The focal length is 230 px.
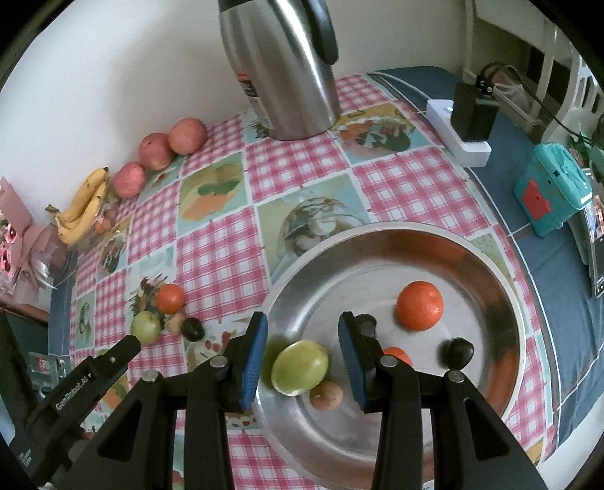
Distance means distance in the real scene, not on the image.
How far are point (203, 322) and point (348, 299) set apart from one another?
0.513 ft

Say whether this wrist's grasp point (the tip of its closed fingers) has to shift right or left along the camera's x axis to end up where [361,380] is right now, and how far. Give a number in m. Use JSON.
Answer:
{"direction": "right", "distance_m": 0.020}

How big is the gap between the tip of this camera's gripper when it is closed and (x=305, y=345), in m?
0.048

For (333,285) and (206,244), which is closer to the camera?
(333,285)

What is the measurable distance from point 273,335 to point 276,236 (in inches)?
4.21

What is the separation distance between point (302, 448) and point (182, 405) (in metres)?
0.138

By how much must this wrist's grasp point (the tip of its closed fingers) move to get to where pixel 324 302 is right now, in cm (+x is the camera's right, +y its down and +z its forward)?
(2.0, 0.3, 7.6)

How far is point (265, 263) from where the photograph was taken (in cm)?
23.8

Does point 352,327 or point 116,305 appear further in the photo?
point 116,305

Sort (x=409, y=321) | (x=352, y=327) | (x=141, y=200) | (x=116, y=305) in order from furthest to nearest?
(x=141, y=200), (x=116, y=305), (x=409, y=321), (x=352, y=327)

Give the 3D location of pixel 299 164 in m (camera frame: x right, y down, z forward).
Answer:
(-0.002, -0.119, 0.273)

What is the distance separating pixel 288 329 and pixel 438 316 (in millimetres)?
126

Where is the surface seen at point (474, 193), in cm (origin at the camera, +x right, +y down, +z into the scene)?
(19.6, -7.4, 20.0)

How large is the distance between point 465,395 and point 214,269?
0.254 m

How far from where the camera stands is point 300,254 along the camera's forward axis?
23.1cm

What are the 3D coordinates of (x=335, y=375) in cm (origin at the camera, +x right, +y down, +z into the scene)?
(2.9, 10.0, 18.1)

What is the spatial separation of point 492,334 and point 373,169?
215 millimetres

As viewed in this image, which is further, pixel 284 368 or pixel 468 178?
pixel 468 178

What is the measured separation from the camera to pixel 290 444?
14.3cm

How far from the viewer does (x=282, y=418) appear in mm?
161

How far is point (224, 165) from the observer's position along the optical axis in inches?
12.40

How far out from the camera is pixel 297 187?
0.859ft

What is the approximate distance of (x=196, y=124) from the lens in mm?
328

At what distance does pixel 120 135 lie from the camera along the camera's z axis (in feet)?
1.043

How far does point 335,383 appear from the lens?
0.171 m

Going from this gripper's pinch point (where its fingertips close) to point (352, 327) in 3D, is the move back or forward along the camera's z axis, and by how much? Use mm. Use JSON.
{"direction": "back", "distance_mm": 28}

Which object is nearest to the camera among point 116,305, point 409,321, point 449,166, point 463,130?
point 409,321
